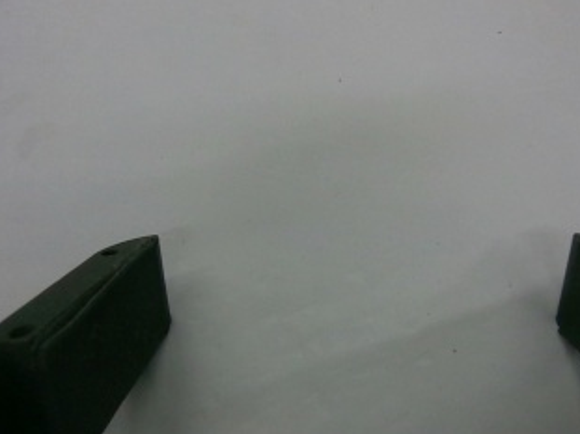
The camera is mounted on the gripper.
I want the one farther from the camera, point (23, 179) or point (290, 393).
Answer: Point (23, 179).
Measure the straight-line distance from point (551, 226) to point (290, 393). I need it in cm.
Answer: ~10.1 centimeters.
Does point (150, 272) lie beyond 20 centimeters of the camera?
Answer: No.
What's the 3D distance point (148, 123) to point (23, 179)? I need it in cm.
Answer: ~4.4 centimeters.
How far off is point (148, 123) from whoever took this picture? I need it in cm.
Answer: ~15.0 centimeters.
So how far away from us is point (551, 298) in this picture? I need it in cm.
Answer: ~11.9 centimeters.
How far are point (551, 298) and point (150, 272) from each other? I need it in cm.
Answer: ~11.6 centimeters.
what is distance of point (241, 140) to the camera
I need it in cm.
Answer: ~14.6 centimeters.
